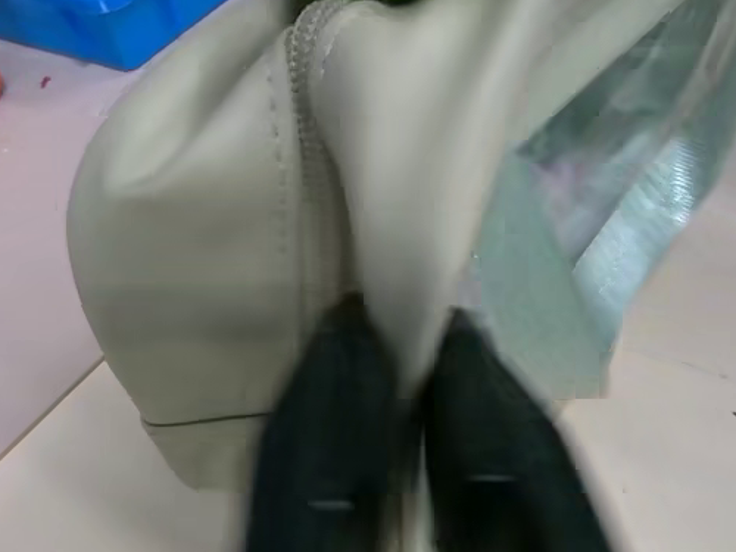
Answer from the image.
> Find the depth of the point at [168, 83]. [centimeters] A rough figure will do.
approx. 9 centimeters
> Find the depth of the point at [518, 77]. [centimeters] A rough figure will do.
approx. 8 centimeters
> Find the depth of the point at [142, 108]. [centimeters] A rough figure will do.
approx. 9 centimeters
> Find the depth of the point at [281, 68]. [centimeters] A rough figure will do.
approx. 9 centimeters
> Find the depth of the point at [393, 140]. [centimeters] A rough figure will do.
approx. 8 centimeters
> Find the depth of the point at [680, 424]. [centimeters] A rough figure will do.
approx. 21 centimeters
